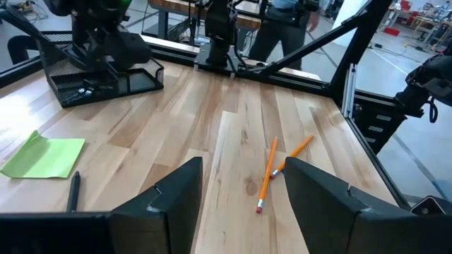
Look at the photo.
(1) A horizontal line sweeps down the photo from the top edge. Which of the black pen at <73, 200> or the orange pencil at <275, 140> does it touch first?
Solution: the orange pencil
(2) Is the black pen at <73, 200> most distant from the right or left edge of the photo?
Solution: right
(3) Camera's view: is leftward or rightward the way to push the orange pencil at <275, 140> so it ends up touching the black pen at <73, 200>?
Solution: leftward
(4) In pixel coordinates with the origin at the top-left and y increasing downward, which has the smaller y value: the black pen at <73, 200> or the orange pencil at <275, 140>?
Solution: the orange pencil
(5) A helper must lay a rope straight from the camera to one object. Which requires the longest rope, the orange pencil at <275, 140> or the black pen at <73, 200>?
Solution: the orange pencil
